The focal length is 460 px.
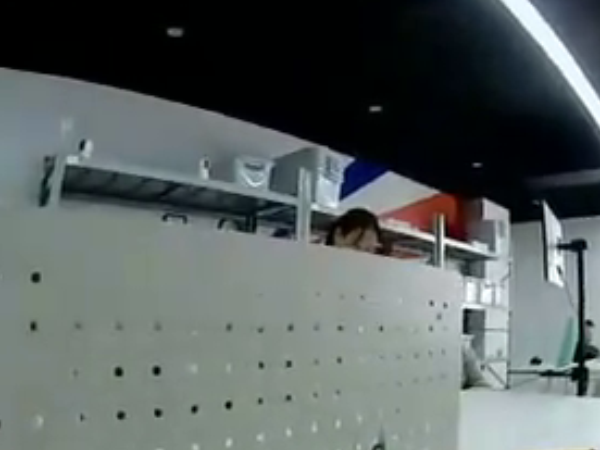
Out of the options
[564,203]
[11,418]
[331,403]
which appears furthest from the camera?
[564,203]

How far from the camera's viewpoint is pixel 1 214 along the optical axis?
21.6 cm

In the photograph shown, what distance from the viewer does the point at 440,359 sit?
17.69 inches

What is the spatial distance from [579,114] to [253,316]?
3951mm

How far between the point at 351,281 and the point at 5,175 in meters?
2.588

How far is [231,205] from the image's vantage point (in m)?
3.008

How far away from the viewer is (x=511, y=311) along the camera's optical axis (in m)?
4.955

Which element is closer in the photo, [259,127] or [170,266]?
[170,266]

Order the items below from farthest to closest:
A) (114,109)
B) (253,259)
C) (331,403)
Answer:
(114,109), (331,403), (253,259)

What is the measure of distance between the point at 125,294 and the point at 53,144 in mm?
2655

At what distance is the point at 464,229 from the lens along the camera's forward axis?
4843 mm

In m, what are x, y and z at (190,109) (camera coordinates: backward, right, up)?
(-3.083, -0.766, 0.817)

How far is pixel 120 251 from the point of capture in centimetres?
25.9

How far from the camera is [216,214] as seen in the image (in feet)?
10.332

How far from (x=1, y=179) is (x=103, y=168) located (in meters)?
0.719

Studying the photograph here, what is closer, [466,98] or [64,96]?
[64,96]

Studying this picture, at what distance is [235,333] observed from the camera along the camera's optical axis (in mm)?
301

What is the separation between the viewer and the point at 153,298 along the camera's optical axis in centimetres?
26.8

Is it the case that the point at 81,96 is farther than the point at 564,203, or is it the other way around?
the point at 564,203

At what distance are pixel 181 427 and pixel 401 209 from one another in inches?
171.30

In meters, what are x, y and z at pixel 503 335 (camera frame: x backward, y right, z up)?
(-4.453, 2.158, -1.131)

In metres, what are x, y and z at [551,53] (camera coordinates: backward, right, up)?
(-2.244, 1.361, 1.069)

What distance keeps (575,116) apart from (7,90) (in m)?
4.163
